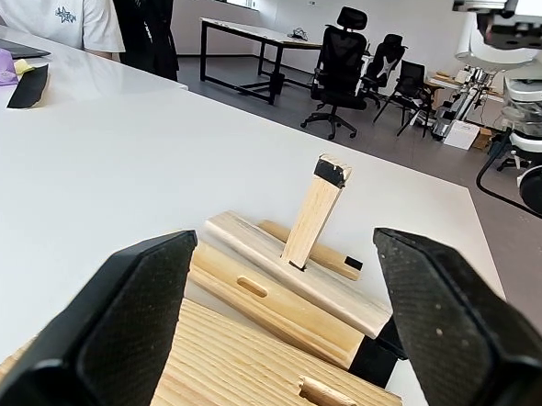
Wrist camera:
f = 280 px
For this image, determine the depth of point 384,242.
Approx. 9.0 cm
For this image, determine the depth of point 344,323.
Approx. 23.9 cm
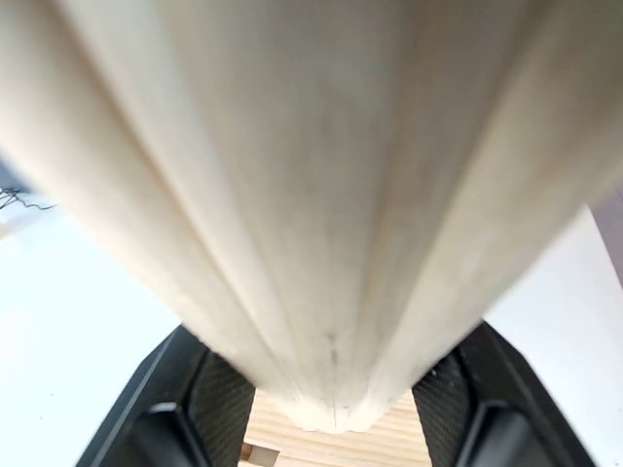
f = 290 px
For this image, determine the depth of point 171,341.
Approx. 6.3 cm
For this image, determine the depth of point 472,40.
Approx. 3.4 cm
